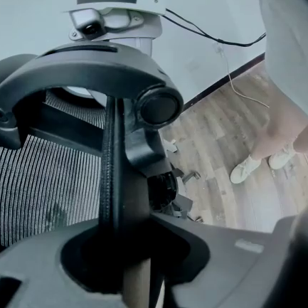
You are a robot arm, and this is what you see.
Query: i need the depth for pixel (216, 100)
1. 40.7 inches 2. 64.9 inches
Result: 1
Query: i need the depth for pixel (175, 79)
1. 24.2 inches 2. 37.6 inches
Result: 2
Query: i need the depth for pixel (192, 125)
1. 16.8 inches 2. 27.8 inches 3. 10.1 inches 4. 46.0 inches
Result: 4
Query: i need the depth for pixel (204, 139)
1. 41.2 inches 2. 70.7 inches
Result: 1
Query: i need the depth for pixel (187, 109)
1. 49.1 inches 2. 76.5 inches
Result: 1
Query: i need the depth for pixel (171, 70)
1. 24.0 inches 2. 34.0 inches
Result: 2
